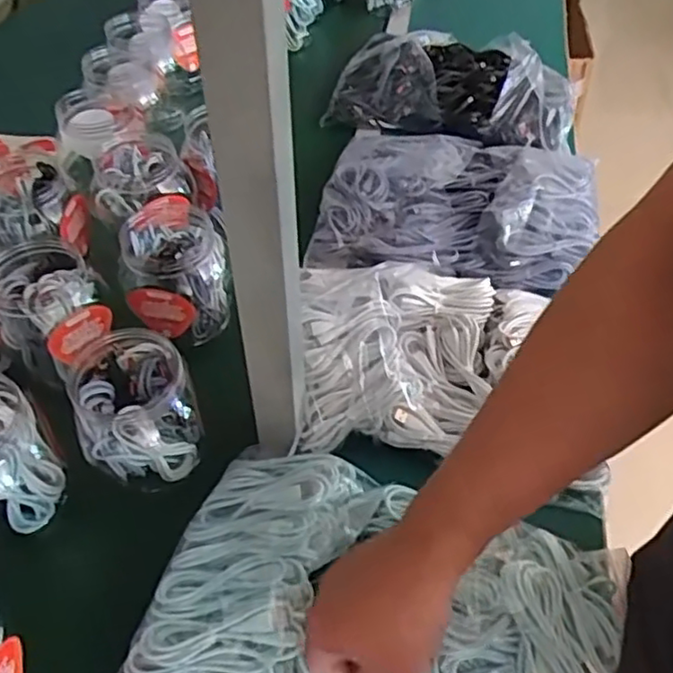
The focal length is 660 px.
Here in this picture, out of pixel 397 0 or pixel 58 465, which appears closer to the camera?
pixel 58 465

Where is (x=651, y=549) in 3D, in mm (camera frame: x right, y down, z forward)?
(317, 215, 670)

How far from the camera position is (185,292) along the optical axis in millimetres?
665

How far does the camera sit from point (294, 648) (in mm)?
483

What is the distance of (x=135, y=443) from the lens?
55.5 centimetres

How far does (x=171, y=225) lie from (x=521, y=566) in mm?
479

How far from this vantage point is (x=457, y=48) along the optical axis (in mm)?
1084

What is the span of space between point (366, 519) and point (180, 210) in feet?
1.268

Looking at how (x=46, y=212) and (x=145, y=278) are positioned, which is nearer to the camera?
(x=145, y=278)

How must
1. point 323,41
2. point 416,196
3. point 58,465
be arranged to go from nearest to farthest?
point 58,465, point 416,196, point 323,41

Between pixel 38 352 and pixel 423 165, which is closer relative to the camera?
pixel 38 352

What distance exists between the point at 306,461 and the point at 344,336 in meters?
0.149

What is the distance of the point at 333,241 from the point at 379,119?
28.2cm

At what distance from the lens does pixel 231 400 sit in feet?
2.753

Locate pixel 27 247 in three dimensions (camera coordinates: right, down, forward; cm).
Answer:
(-30.6, -8.9, 65.8)

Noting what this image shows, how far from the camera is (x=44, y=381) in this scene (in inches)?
28.23

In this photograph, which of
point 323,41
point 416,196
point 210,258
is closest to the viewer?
point 210,258

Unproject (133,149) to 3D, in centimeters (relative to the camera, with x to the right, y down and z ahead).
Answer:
(-23.8, -21.9, 77.9)

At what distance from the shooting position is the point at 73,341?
652 millimetres

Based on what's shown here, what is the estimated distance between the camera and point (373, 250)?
31.97 inches

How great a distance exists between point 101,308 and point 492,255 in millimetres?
454

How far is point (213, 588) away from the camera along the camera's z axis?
0.533 meters

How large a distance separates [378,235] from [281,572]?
0.435m
